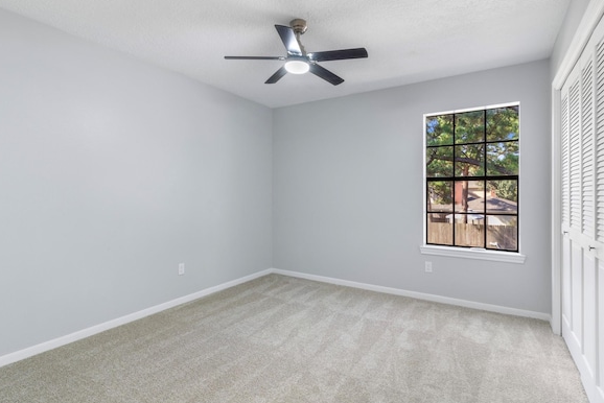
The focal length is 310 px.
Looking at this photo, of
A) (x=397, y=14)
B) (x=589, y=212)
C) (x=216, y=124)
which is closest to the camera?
(x=589, y=212)

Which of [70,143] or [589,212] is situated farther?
[70,143]

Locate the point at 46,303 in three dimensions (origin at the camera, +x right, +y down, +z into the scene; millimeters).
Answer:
(-2042, 816, 2510)

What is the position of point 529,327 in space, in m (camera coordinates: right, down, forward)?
(2.10, 1.17, 2.89)

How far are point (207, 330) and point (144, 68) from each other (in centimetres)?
264

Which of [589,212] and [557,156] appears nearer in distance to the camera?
[589,212]

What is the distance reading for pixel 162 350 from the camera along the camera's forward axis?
2.50 meters

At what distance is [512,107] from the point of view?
11.0ft

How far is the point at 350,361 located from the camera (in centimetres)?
232

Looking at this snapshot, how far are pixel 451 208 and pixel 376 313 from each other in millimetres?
1546

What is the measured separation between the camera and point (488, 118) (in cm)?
359

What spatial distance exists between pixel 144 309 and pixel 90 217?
108 cm

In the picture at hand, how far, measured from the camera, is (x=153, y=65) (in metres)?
3.27

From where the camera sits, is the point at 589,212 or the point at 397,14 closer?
the point at 589,212

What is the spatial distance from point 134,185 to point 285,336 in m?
2.06

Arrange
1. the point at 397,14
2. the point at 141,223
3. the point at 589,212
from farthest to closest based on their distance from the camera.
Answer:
the point at 141,223 > the point at 397,14 > the point at 589,212

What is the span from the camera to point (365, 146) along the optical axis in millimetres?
4082

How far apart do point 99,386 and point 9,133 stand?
191 centimetres

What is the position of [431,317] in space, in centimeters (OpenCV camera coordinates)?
(129, 117, 313)

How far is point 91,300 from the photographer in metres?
2.79

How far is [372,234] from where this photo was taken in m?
4.04

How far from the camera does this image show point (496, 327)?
114 inches

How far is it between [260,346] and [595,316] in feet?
7.33
